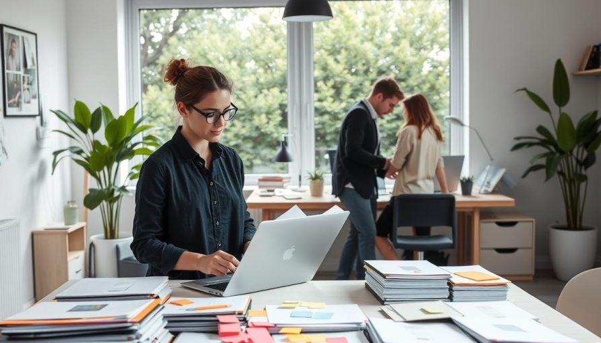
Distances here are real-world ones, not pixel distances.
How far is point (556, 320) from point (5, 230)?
3.31 metres

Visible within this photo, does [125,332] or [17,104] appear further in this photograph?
[17,104]

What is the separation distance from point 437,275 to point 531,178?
3962 millimetres

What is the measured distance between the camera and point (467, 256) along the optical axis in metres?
5.53

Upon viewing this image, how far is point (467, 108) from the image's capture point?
5.66 metres

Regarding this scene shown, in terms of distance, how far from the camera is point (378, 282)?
80.9 inches

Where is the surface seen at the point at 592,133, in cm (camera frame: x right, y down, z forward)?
(226, -30, 517)

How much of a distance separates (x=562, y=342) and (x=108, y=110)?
4.14 meters

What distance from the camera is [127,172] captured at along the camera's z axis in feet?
19.1

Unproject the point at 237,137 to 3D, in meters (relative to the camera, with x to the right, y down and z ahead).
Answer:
(-0.55, -0.30, 5.88)

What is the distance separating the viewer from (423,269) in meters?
2.09

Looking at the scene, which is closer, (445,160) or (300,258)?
(300,258)

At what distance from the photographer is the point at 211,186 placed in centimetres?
230

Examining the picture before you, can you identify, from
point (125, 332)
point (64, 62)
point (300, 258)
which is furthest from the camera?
point (64, 62)

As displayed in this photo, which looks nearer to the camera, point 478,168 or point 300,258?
point 300,258

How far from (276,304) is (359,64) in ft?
13.4

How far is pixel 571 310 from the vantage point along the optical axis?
2.28 meters

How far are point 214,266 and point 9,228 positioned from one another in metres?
2.60

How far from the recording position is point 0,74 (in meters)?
4.25

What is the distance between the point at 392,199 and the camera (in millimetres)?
4541

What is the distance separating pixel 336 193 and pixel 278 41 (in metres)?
1.78

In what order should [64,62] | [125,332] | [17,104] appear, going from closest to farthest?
[125,332]
[17,104]
[64,62]

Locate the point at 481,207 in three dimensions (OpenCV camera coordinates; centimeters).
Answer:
(146, 29, 537)
